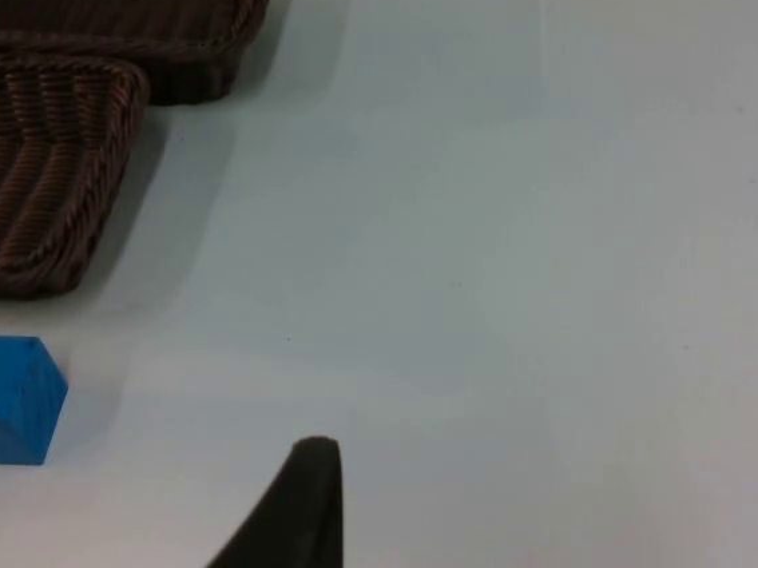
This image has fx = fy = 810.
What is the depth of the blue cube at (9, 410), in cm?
42.1
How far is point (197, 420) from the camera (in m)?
0.444
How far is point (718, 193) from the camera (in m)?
0.538
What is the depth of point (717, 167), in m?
0.554
